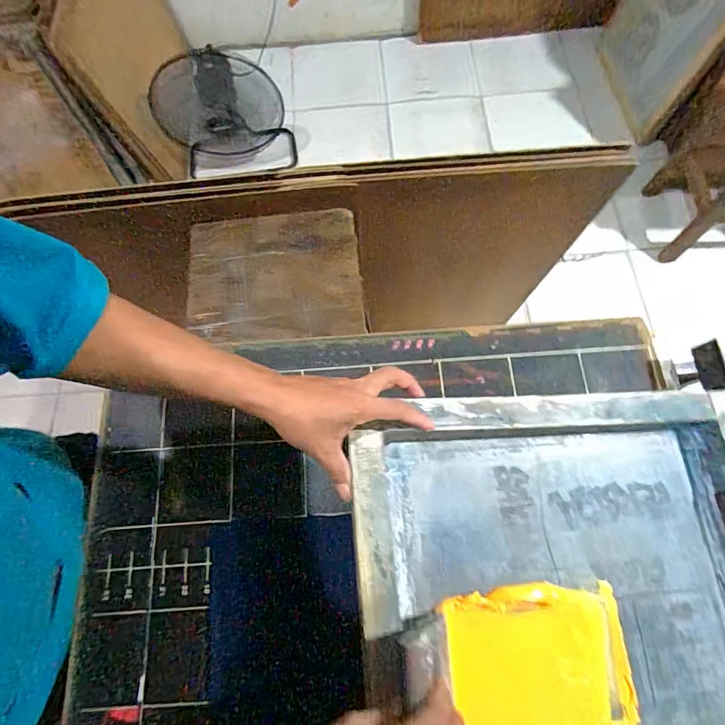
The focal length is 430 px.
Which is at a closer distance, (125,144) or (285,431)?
(285,431)

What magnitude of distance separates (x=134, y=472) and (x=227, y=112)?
4.540ft

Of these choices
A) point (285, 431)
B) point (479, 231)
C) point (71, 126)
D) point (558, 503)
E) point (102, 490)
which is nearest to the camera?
point (285, 431)

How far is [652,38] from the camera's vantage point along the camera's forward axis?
1.57m

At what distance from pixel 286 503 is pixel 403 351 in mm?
265

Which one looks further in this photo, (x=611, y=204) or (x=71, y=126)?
(x=611, y=204)

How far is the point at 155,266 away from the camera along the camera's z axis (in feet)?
2.38

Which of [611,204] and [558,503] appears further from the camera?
[611,204]

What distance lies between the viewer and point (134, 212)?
713 mm

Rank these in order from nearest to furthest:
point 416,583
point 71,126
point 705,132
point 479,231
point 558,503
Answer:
point 416,583
point 558,503
point 479,231
point 71,126
point 705,132

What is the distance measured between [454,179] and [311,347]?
37.7 centimetres

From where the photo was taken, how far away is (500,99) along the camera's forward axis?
188.8 cm

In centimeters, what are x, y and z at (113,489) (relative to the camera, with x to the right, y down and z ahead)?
(-33.8, 17.3, 58.7)

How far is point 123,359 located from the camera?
0.38m

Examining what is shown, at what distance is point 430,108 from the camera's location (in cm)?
190.6

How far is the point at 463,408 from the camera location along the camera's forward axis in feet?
1.56

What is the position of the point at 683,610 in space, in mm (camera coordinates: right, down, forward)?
(356, 275, 480)

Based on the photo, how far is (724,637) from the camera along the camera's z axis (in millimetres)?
481

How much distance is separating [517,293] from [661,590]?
791 mm

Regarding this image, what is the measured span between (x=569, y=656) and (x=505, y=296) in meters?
0.85

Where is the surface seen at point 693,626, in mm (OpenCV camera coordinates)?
(364, 291, 476)

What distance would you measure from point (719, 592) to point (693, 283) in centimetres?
150.4

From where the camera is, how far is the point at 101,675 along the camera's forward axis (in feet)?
1.71
